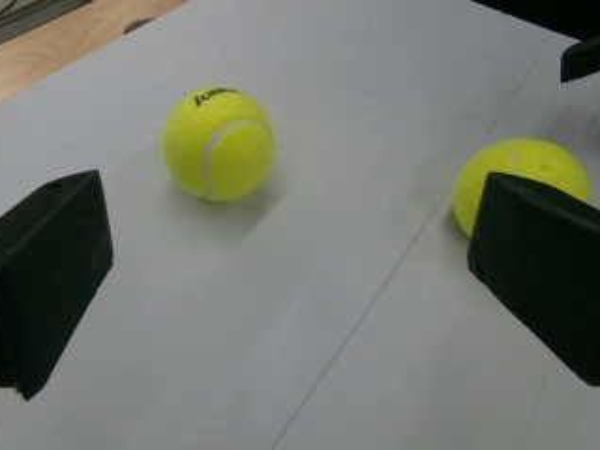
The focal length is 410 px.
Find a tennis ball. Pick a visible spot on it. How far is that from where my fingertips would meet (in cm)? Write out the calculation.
Where the fingertips would meet: at (282, 207), depth ≈ 10.8 cm
Tennis ball: at (218, 141), depth ≈ 21.4 cm
Forward = object depth − fingertip depth = 21.4 − 10.8 = 10.6 cm
Right of the fingertips ≈ -2.9 cm
Down from the fingertips ≈ -3.9 cm
Distance = √(forward² + right² + down²) = √(10.6² + (-2.9)² + (-3.9)²) = 11.7 cm
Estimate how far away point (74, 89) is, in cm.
31.6
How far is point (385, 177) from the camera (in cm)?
28.1
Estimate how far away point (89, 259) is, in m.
0.085
